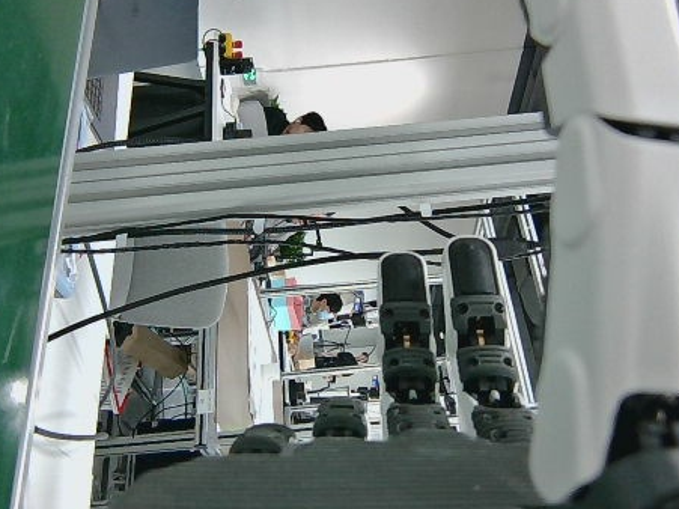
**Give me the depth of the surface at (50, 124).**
I'd say 35.3 centimeters.

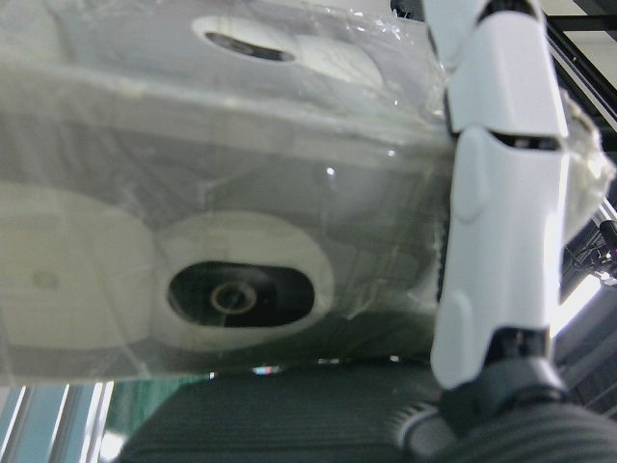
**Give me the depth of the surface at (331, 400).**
I'd say 14.8 centimeters.

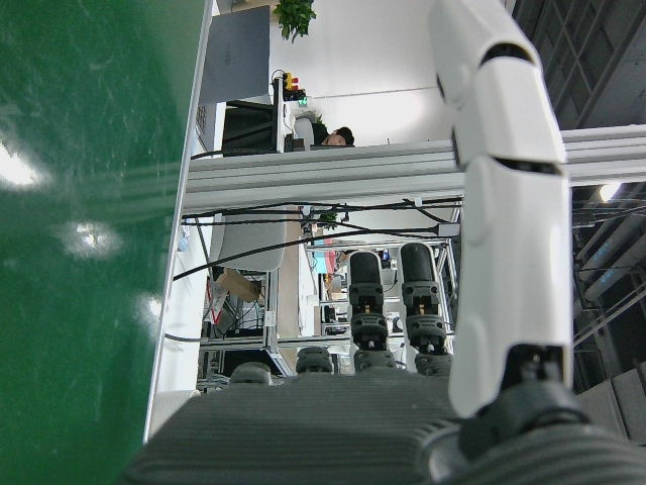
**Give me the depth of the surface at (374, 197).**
I'd say 54.0 centimeters.

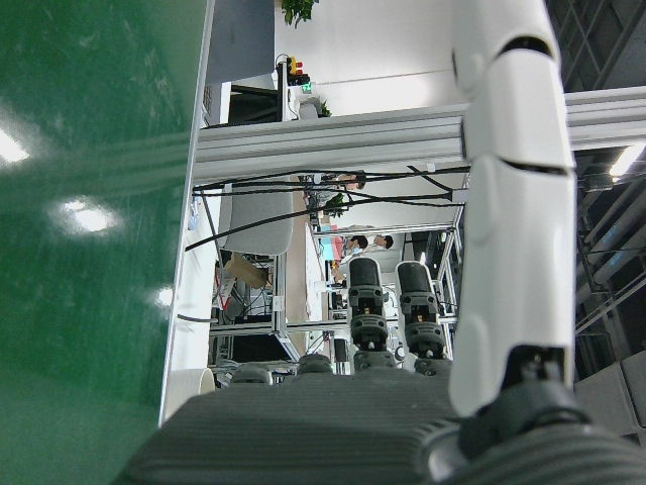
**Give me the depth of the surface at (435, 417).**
I'd say 9.7 centimeters.

